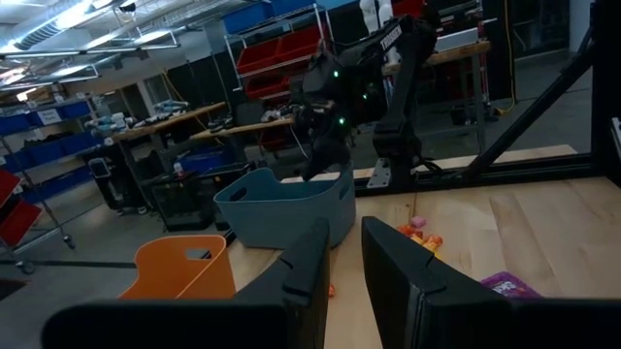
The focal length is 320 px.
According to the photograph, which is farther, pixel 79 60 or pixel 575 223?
pixel 79 60

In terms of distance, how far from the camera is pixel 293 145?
3.48 meters

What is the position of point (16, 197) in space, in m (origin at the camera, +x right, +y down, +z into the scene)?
(-2.853, 0.195, 3.002)

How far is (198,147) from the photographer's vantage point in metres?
3.60

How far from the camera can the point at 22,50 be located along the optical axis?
15.751 feet

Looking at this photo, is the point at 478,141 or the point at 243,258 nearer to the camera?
the point at 243,258

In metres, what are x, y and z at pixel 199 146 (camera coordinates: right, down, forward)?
(-1.292, -0.347, 3.584)

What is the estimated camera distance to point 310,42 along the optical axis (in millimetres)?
3456

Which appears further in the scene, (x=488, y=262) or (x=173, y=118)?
(x=173, y=118)

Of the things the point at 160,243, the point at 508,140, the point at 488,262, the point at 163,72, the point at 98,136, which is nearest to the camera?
the point at 488,262

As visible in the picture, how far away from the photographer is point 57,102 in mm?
4689

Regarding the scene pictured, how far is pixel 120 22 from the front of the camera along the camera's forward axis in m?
4.86

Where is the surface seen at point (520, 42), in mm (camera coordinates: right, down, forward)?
(2930, -1902, 4371)

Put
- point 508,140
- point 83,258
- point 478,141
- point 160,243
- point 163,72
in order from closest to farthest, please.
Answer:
point 160,243 < point 508,140 < point 478,141 < point 83,258 < point 163,72

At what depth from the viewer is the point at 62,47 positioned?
4.97 metres

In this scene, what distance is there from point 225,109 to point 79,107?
257.7cm

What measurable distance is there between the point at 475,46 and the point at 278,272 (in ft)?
8.20

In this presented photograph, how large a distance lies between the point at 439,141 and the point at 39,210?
409.5cm

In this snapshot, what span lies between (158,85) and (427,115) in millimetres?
4358

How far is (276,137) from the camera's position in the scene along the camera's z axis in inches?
138.11

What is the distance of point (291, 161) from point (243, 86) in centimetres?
103.2

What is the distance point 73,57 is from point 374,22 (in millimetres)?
5195

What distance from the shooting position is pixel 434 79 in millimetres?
3116
